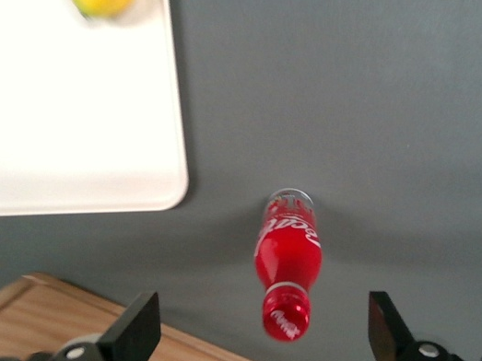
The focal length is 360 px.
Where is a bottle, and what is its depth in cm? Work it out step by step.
Pixel: (288, 263)
Edges: (255, 265), (321, 265)
Size in the image = 321 - 255 = 66 px
Actual size: about 4.6 cm
Distance = focal length * actual size / size in the image = 360 * 4.6 / 66 = 25.1 cm
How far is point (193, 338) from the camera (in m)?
0.40
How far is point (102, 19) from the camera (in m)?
0.33
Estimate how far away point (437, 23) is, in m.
0.33
